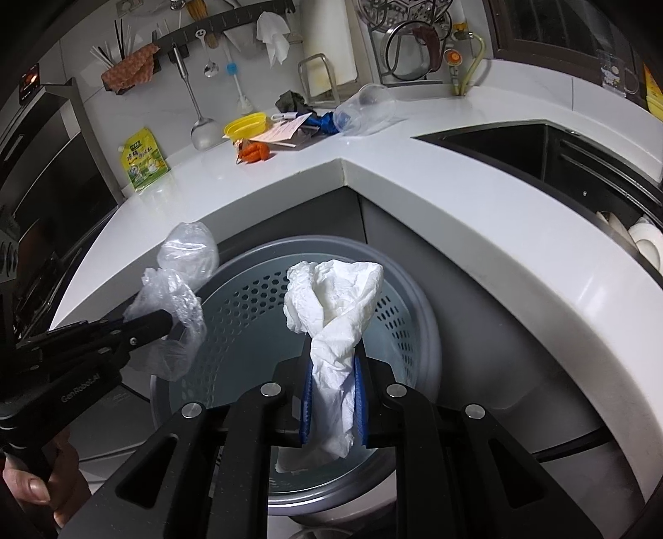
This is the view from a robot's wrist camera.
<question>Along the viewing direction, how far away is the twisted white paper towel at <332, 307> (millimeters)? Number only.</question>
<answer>114</answer>
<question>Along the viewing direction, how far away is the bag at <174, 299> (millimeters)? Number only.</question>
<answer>155</answer>
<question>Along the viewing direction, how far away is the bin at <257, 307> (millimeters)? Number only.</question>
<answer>322</answer>
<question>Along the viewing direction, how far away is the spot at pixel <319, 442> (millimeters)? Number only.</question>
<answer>83</answer>
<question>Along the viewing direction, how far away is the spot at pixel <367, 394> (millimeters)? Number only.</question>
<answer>78</answer>
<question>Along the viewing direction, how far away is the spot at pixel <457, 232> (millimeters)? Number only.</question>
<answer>147</answer>
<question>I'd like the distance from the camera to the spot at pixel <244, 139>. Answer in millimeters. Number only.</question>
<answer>328</answer>
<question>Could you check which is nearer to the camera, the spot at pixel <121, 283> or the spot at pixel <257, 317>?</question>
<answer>spot at pixel <121, 283></answer>
